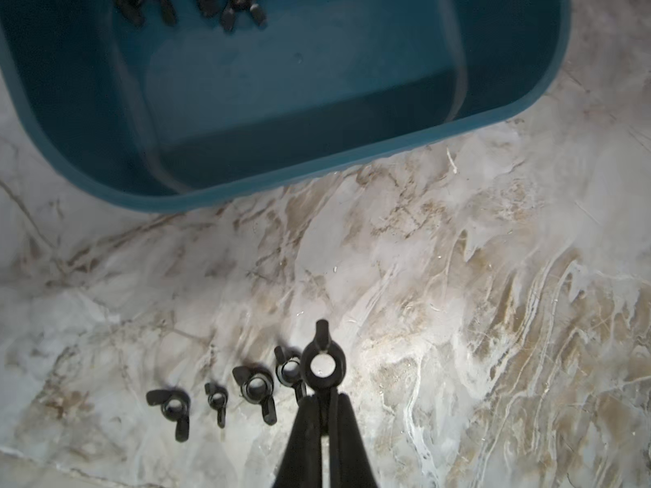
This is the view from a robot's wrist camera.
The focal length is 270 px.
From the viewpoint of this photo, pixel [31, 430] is 15.6 cm away.
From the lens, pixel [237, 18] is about 17.2 cm away.
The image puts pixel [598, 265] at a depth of 21.2 cm.
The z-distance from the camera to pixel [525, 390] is 20.2 cm.
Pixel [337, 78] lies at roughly 18.1 cm from the camera.
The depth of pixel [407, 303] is 18.9 cm.
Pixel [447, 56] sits 19.1 cm from the camera.
